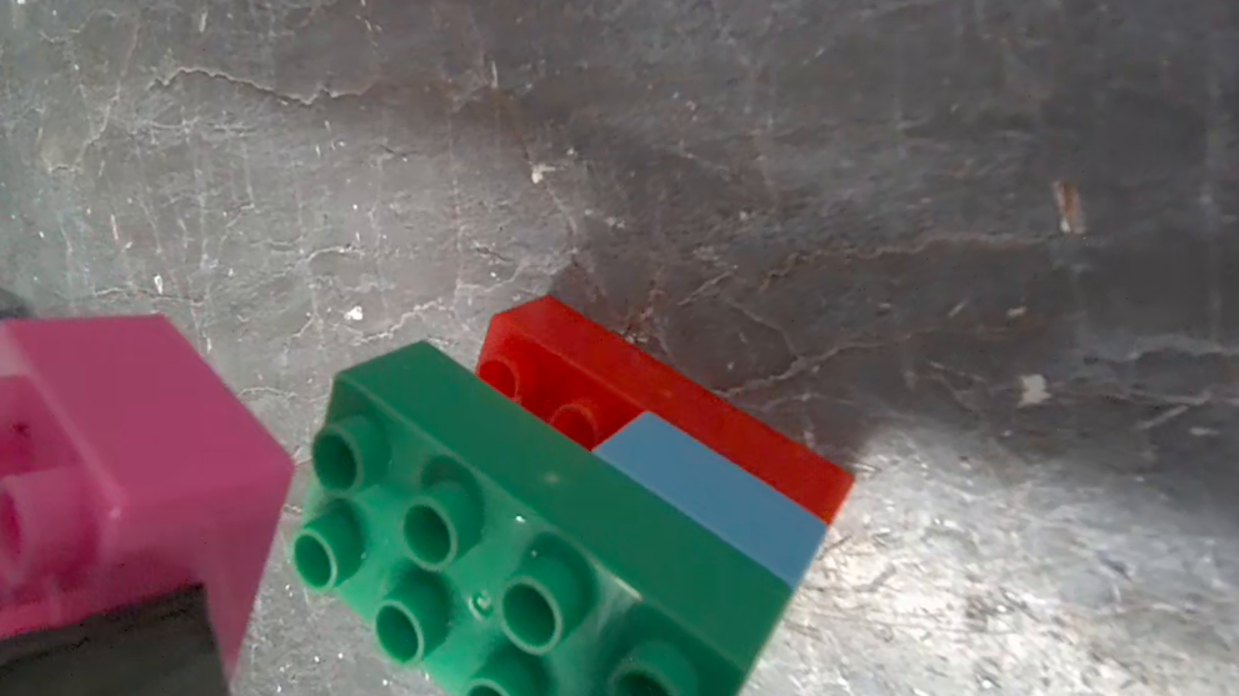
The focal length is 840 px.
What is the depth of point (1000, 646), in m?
0.13
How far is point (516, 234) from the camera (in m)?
0.16
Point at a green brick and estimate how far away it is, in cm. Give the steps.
Location: (521, 575)
Opposite edges: (445, 689), (599, 458)
Apparent size = √((599 − 445)² + (689 − 458)²) = 278 px
Real size ≈ 3.5 cm
Distance = focal length × real size ÷ apparent size = 840 × 3.5 ÷ 278 = 10.6 cm
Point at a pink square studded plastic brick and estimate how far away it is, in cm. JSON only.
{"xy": [121, 465], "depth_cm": 8.3}
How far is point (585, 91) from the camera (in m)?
0.15
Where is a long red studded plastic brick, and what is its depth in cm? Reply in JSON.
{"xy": [554, 361], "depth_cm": 14.3}
